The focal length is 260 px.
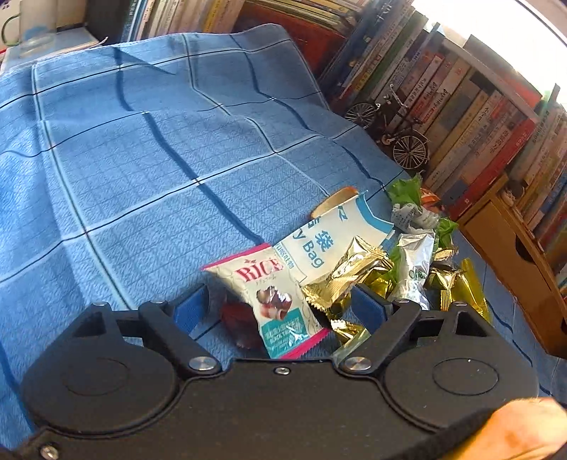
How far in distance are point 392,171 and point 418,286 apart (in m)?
0.248

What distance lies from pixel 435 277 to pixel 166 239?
0.213 m

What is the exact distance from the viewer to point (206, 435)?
0.121ft

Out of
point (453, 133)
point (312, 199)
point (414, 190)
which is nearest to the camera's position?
point (312, 199)

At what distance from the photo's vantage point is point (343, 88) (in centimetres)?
42.4

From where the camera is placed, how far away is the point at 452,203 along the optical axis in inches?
16.29

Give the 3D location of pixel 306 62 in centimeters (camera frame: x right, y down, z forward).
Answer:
(4.3, -28.3, 40.5)

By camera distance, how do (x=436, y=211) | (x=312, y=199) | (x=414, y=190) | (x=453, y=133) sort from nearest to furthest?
(x=312, y=199) < (x=414, y=190) < (x=436, y=211) < (x=453, y=133)

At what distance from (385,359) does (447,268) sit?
168 millimetres

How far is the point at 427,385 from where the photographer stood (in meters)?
0.046

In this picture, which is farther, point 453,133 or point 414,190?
point 453,133

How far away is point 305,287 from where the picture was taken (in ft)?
0.626

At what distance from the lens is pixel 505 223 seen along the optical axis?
0.327m

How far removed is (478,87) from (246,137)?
39.2 centimetres

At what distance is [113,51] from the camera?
208 millimetres

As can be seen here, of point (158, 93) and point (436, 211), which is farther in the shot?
point (436, 211)

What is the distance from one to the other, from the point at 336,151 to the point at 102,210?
28.2cm

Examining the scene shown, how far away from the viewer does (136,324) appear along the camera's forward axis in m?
0.080

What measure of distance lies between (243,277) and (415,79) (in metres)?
0.433

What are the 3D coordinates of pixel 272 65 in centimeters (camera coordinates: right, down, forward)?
(-1.7, -26.8, 39.2)

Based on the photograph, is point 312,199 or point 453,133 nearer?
point 312,199

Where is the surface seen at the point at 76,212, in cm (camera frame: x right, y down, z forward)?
(-15.8, -0.8, 15.8)

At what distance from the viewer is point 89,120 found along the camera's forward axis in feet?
0.684
